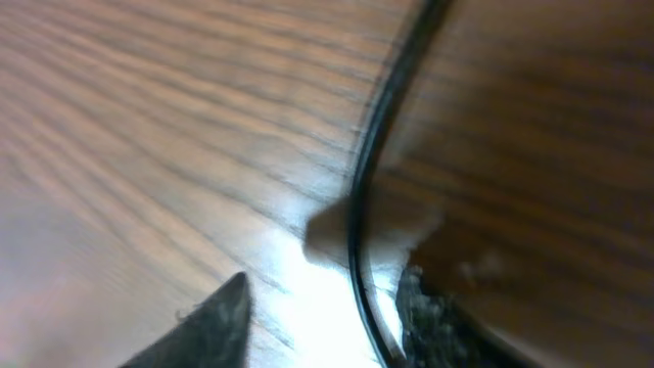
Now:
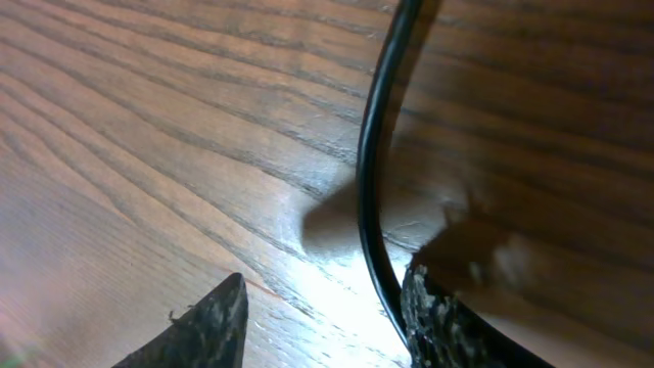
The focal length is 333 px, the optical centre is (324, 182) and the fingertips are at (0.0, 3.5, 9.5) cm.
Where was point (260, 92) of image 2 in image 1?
[252, 138]
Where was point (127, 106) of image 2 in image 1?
[129, 141]
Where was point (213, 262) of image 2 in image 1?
[201, 290]
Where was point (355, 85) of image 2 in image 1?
[337, 140]
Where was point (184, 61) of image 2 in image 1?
[184, 105]
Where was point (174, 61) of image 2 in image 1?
[174, 105]
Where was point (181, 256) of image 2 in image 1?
[171, 282]
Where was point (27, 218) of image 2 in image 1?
[23, 235]
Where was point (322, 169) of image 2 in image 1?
[306, 211]
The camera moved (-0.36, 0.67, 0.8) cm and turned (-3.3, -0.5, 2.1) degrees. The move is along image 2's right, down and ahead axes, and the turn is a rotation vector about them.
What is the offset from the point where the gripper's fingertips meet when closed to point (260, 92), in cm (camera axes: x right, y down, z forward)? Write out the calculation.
Same point in image 1: (252, 138)
Lens distortion: small
Corrected for the turn = (252, 138) rotated by (3.3, 0.5, -2.1) degrees = (252, 121)
Disparity in y = 121 - 92 = 29 px
Pixels from centre = 121 - 182 = -61 px
Depth = (focal length · move down - pixels from centre · move ahead) / disparity = (333 · 0.67 - (-61) · 0.8) / 29 = (223.11 - (-48.8)) / 29 = 271.91 / 29 = 9.4 cm
Right of the camera = (x - centre x) · depth / focal length = (260 - 324) · 9.4 / 333 = -1.8 cm
Down from the camera = (y - centre y) · depth / focal length = (92 - 182) · 9.4 / 333 = -2.5 cm
From the fingertips = (right, down, depth) - fingertips = (-1.8, -2.5, 9.4) - (0.0, 3.5, 9.5) = (-1.8, -6.0, -0.1) cm
Between the fingers? no
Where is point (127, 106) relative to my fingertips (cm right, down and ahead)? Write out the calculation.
Same point in image 1: (129, 141)
Lens distortion: small
Corrected for the turn = (129, 141) rotated by (3.3, 0.5, -2.1) degrees = (130, 129)
Disparity in y = 129 - 106 = 23 px
Pixels from centre = 129 - 182 = -53 px
Depth = (focal length · move down - pixels from centre · move ahead) / disparity = (333 · 0.67 - (-53) · 0.8) / 23 = (223.11 - (-42.4)) / 23 = 265.51 / 23 = 11.5 cm
Right of the camera = (x - centre x) · depth / focal length = (127 - 324) · 11.5 / 333 = -6.8 cm
Down from the camera = (y - centre y) · depth / focal length = (106 - 182) · 11.5 / 333 = -2.6 cm
From the fingertips = (right, down, depth) - fingertips = (-6.8, -2.6, 11.5) - (0.0, 3.5, 9.5) = (-6.8, -6.1, 2.0) cm
Between the fingers? no
